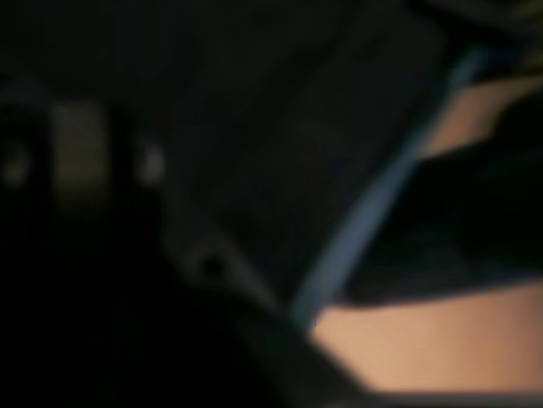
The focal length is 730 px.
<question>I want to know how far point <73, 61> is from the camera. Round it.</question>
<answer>21 cm.</answer>
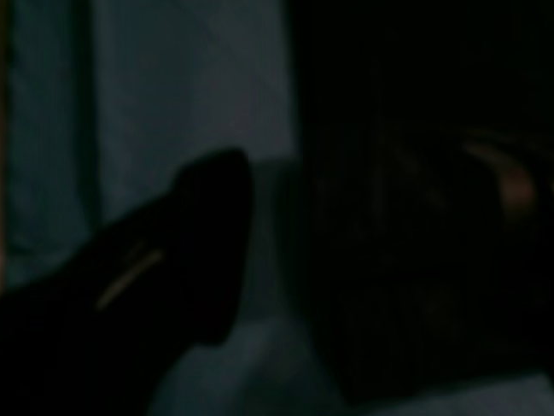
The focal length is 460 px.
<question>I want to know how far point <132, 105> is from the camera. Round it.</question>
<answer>19 cm.</answer>
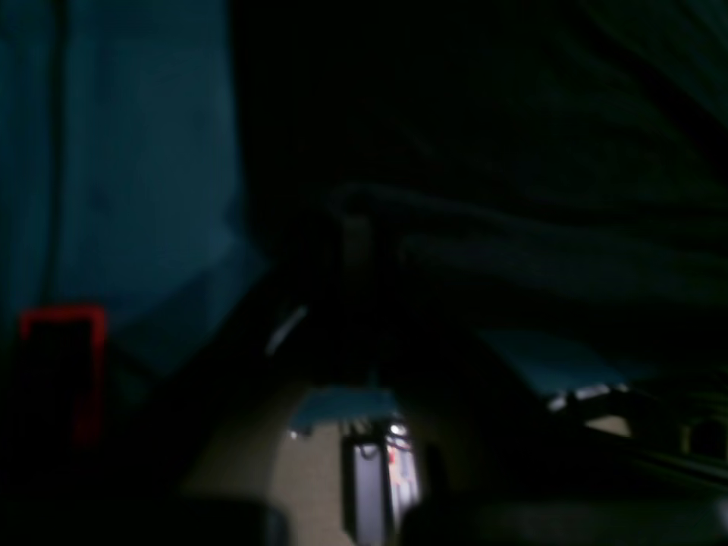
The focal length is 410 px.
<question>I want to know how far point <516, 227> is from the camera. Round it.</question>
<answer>24 cm.</answer>
